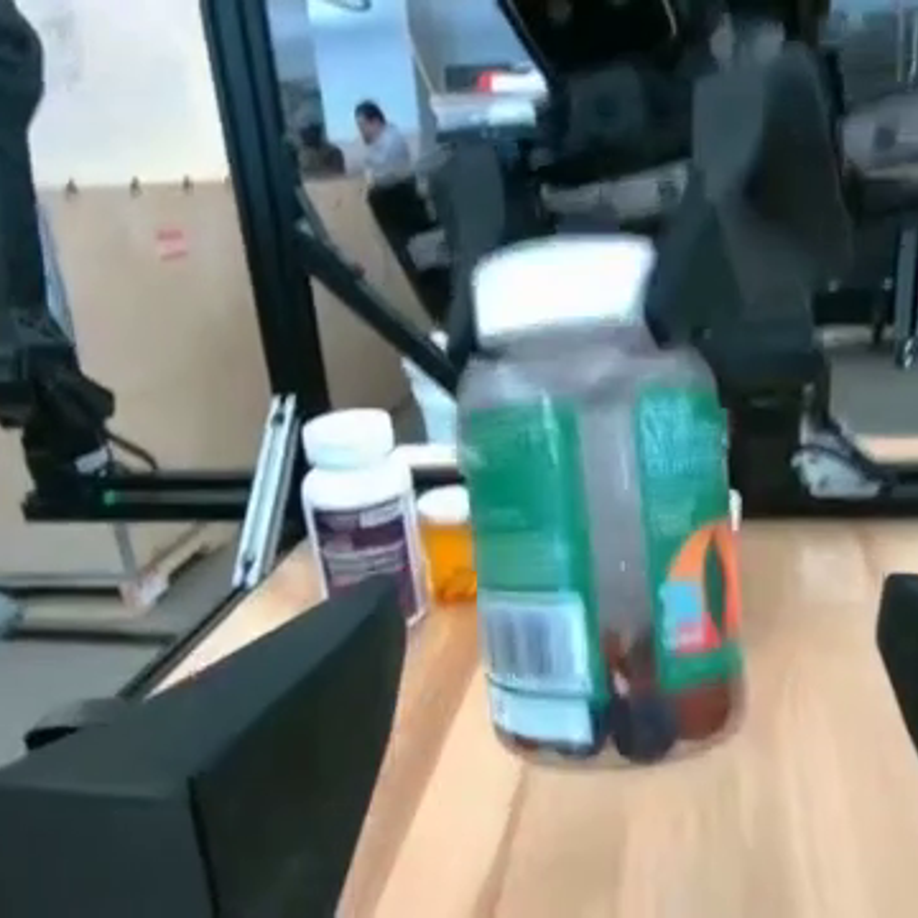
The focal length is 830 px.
Prompt: Is the white cap at <554, 281> misaligned with the gripper by more than 1.3 cm, going by the line the gripper points along?
(A) Yes (B) No
Response: A

Prompt: Which way does the white cap at <554, 281> need to move relative to the camera to reach the purple label, farther or closer?
(A) farther (B) closer
Response: A

Prompt: Could you check if the white cap at <554, 281> is to the left or right of the white bottle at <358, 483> in this image?
(A) left (B) right
Response: B

Prompt: Moving the white bottle so it sits at the white cap at <554, 281>: farther from the camera, or closer to the camera?
(A) farther (B) closer
Response: B

Prompt: Alignment check: must the purple label move left or right in the picture to be in line with the fixed gripper?
(A) left (B) right
Response: B

Prompt: Which direction on screen, down or up, brings the white cap at <554, 281> to the white bottle?
(A) down (B) up
Response: A

